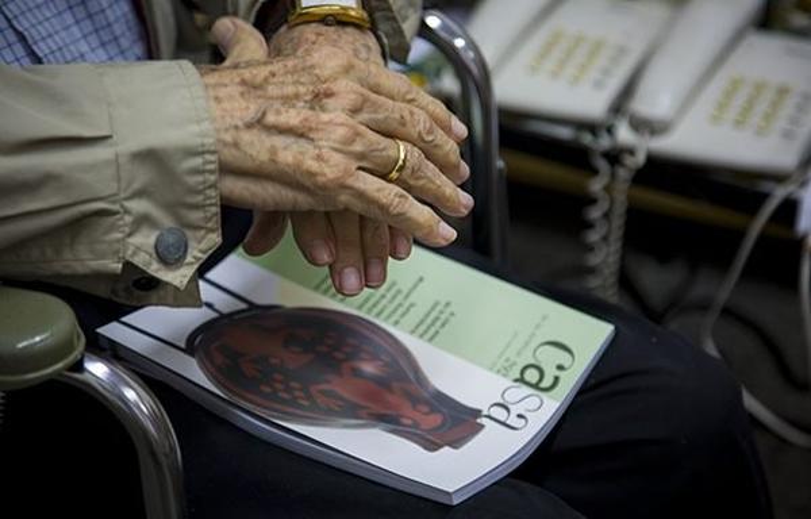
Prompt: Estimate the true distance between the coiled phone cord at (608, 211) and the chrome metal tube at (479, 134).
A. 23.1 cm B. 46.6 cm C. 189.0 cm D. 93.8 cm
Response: B

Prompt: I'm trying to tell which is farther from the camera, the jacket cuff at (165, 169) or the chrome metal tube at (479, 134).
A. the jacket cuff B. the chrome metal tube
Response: B

